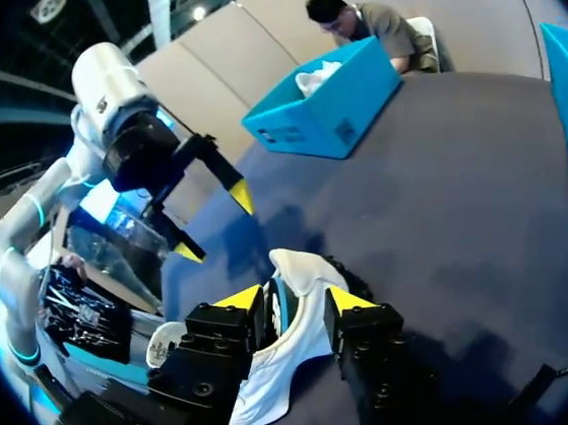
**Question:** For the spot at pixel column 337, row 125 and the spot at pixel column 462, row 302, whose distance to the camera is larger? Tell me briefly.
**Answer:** The spot at pixel column 337, row 125, by depth.

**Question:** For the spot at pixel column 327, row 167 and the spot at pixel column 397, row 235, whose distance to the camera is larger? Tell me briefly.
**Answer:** The spot at pixel column 327, row 167, by depth.

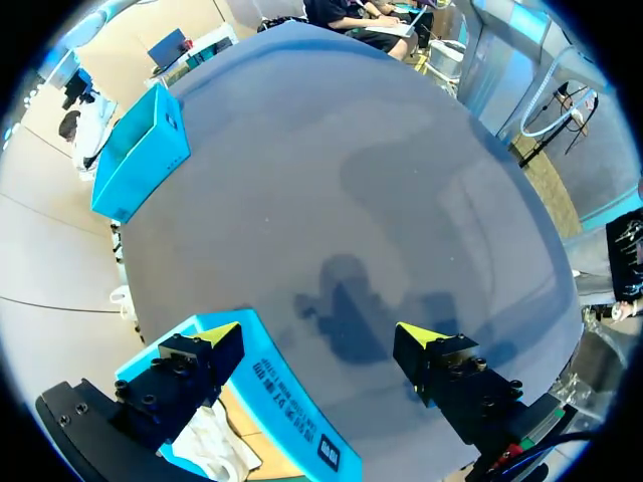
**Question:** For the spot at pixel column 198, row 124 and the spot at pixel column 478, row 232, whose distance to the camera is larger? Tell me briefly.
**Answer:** The spot at pixel column 198, row 124, by depth.

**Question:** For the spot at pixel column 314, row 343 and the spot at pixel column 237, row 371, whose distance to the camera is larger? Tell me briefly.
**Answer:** The spot at pixel column 314, row 343, by depth.

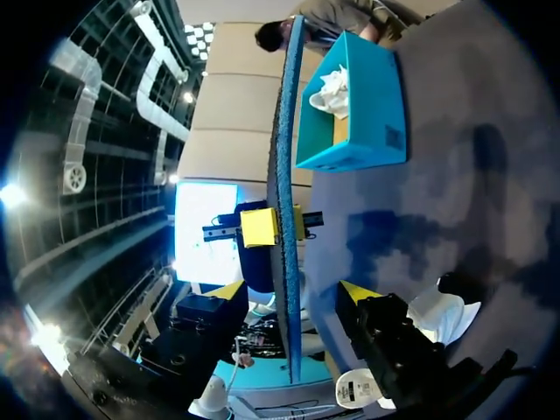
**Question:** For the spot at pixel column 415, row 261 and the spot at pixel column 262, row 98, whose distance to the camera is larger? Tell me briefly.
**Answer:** The spot at pixel column 262, row 98, by depth.

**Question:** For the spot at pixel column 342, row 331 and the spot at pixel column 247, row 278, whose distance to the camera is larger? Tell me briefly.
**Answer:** The spot at pixel column 342, row 331, by depth.

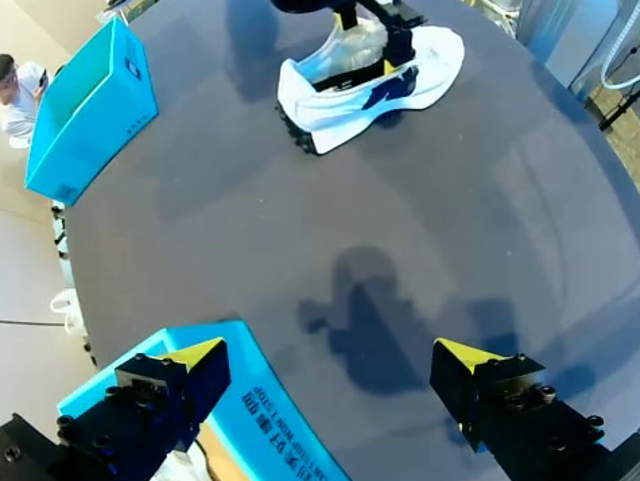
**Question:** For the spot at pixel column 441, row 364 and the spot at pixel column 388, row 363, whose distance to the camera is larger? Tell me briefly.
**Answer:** The spot at pixel column 388, row 363, by depth.

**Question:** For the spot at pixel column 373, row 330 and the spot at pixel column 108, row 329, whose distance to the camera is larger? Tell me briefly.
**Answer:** The spot at pixel column 108, row 329, by depth.

